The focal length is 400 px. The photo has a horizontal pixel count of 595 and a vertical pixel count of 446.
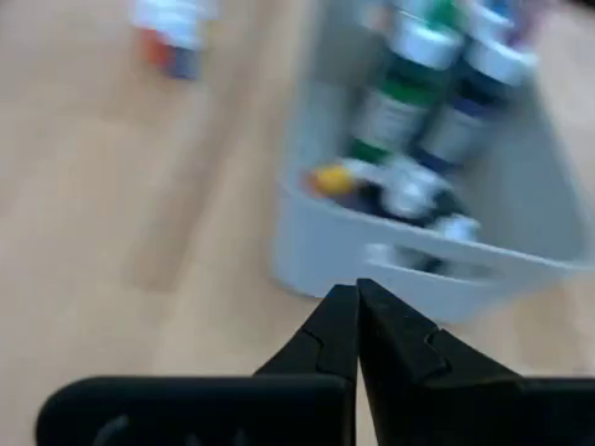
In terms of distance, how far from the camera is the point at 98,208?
21.1 cm

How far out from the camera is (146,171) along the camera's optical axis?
231 mm

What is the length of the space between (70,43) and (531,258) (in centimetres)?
30.3

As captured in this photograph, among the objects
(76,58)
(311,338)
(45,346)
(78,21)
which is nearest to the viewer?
(311,338)

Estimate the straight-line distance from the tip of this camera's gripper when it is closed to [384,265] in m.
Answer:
0.063

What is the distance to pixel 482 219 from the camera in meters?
0.244

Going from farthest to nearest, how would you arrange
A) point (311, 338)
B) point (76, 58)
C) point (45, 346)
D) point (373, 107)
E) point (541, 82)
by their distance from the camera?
1. point (541, 82)
2. point (76, 58)
3. point (373, 107)
4. point (45, 346)
5. point (311, 338)

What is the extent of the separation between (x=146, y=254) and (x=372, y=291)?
143 mm

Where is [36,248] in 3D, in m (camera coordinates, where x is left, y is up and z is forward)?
(0.122, -0.012, 0.193)

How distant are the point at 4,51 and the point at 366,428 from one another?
303 mm

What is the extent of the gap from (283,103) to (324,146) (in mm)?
48

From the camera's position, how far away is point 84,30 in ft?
0.929

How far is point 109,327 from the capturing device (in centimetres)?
18.0

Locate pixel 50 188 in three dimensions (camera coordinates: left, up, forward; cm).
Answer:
(12.7, 1.8, 21.1)

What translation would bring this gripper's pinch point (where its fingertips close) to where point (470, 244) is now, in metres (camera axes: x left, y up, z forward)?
(-0.049, 0.011, 0.039)

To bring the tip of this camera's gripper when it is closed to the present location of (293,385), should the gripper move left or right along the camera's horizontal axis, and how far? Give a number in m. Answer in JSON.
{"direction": "left", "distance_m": 0.016}

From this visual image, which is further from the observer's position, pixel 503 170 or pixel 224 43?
pixel 224 43

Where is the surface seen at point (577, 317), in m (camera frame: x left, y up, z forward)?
(-0.177, -0.060, 0.243)

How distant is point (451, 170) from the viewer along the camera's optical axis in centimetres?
26.0

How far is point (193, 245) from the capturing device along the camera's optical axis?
211 mm

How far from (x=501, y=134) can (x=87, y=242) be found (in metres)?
0.244

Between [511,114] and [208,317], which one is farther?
[511,114]

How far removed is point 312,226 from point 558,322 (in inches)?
7.37

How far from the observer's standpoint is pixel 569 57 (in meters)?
0.450

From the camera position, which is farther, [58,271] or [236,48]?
[236,48]

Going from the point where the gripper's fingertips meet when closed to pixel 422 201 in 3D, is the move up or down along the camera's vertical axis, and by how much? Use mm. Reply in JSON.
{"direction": "up", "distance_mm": 31}

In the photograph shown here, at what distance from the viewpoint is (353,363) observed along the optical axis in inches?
2.43
